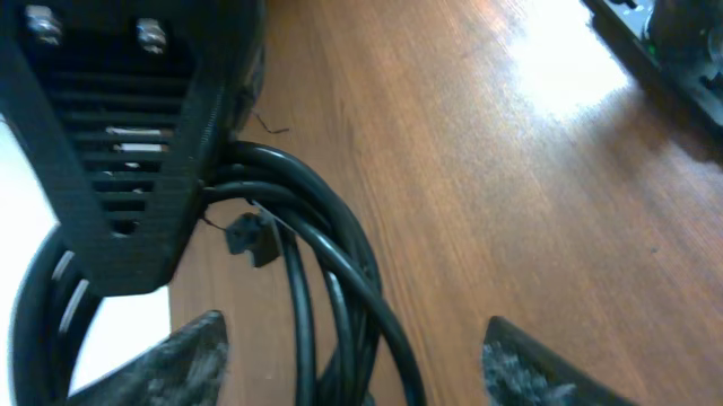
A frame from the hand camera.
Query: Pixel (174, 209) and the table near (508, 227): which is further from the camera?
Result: The table near (508, 227) is the farther one.
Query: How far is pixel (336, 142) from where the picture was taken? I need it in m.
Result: I'd estimate 0.538 m.
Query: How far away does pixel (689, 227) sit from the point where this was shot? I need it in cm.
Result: The depth is 31.8 cm.
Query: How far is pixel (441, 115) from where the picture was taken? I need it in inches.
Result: Looks like 18.4 in.
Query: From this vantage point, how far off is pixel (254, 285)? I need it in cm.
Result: Somewhere near 54.3 cm.
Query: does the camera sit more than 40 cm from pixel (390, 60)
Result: yes
